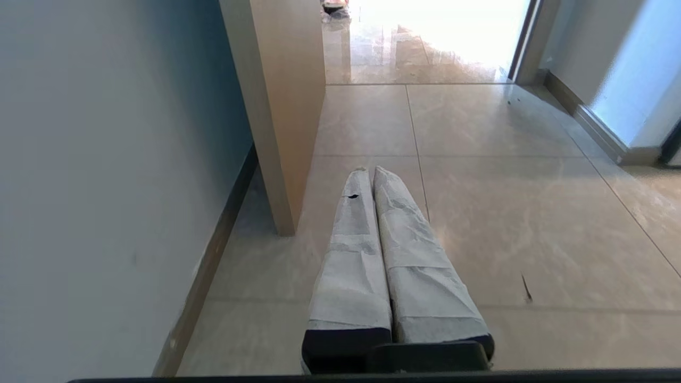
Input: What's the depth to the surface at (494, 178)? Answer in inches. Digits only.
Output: 46.7
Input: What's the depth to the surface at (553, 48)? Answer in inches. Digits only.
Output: 62.6
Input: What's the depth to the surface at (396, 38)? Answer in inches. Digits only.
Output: 88.7
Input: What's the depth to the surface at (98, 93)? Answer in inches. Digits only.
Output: 20.7
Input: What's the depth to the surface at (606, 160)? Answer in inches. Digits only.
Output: 48.8
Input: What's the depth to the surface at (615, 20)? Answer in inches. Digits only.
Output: 48.6
